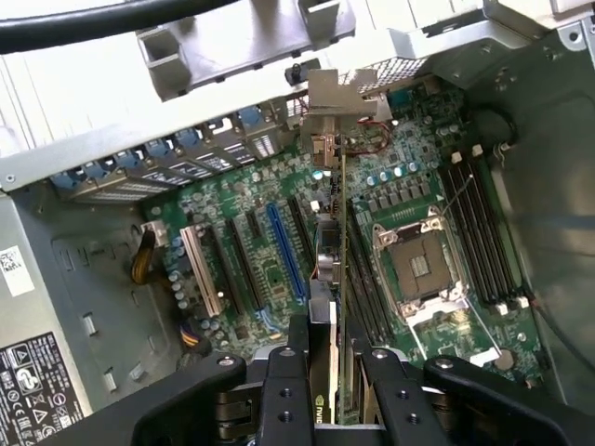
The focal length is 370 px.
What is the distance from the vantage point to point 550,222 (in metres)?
0.288

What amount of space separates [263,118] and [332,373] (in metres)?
0.162

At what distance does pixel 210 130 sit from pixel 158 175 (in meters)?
0.061

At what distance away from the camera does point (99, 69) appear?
36.2cm

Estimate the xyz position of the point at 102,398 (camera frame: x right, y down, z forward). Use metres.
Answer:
(-0.118, 0.104, 0.220)

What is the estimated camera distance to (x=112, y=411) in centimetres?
7.9

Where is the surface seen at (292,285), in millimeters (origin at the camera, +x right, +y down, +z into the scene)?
(-4, 56, 352)

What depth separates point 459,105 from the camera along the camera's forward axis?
34.4 cm

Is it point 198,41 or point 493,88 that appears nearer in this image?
point 493,88

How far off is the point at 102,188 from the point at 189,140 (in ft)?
0.227

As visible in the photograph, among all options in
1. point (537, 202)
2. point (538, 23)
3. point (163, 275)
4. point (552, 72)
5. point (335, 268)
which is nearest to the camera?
point (335, 268)

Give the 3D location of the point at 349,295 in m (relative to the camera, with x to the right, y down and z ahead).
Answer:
(0.050, 0.064, 0.348)

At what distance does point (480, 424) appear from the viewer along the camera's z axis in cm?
9.2

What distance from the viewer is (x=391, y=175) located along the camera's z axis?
345mm

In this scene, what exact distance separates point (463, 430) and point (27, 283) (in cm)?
22.3

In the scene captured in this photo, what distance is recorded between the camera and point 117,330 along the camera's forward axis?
0.847 feet

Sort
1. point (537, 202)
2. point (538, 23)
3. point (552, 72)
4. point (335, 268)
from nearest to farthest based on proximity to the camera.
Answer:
point (335, 268), point (538, 23), point (552, 72), point (537, 202)

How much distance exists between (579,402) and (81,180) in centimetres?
44.3

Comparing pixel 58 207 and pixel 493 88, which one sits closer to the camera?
pixel 58 207

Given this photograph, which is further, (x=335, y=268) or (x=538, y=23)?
(x=538, y=23)

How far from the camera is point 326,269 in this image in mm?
151

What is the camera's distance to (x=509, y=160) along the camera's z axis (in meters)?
0.317

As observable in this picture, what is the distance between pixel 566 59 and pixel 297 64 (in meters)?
0.161
